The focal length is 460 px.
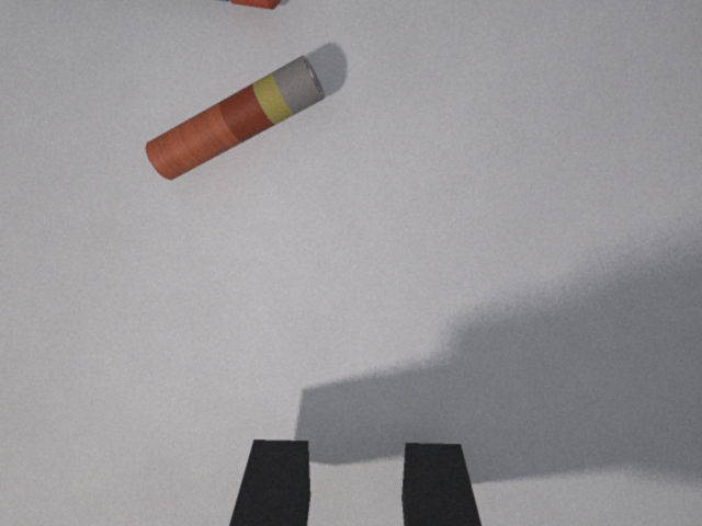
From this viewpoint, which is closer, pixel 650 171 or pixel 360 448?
pixel 650 171

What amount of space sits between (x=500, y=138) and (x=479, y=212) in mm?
18

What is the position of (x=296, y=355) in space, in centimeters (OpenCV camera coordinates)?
(-1.4, 2.5, 12.4)

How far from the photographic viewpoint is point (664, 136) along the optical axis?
0.338 ft

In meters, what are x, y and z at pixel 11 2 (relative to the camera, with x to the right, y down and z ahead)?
(-0.088, -0.068, 0.120)

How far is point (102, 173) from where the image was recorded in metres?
0.12

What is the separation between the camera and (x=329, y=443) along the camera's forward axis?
0.13 meters

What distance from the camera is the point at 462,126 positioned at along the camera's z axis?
0.357 ft

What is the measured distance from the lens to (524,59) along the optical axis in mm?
105

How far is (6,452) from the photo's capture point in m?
0.14

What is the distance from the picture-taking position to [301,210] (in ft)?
0.39

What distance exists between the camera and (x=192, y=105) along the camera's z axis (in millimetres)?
117

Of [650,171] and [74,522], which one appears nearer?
[650,171]

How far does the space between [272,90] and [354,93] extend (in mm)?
20

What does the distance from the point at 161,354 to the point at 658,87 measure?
13.9cm

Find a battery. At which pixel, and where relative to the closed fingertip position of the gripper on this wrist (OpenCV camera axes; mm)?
(236,118), offset (-28, -84, -12)

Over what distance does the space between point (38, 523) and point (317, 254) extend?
125mm
